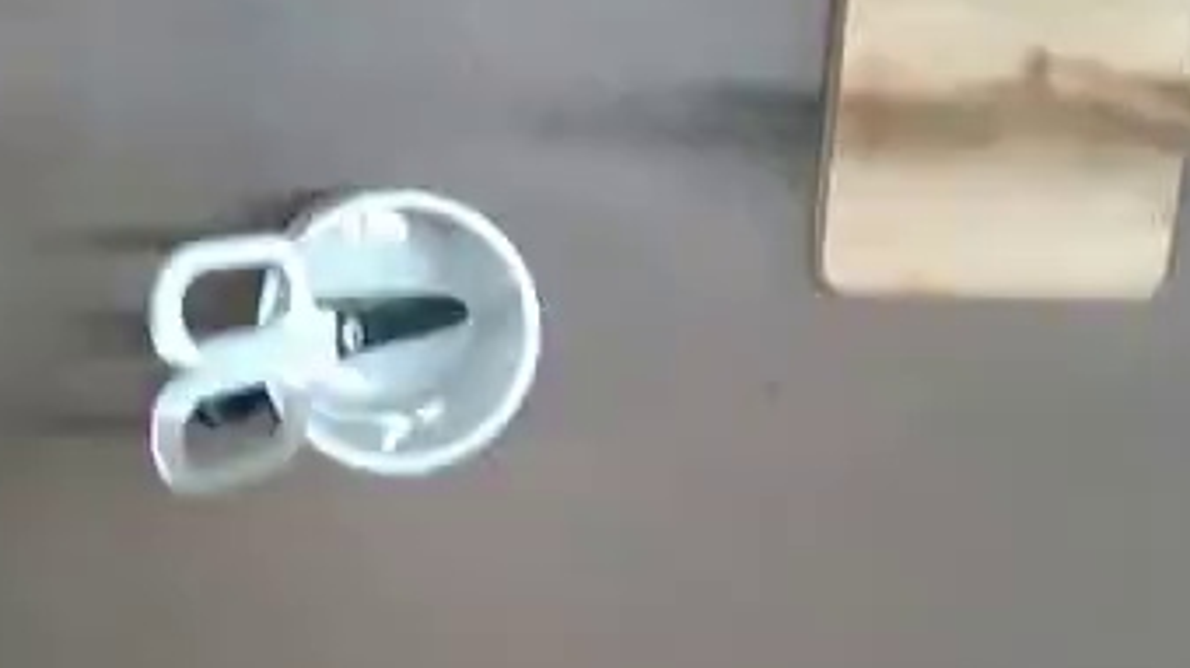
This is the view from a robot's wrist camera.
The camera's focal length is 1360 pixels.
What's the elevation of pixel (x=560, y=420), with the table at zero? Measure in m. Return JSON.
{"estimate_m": 0.00}
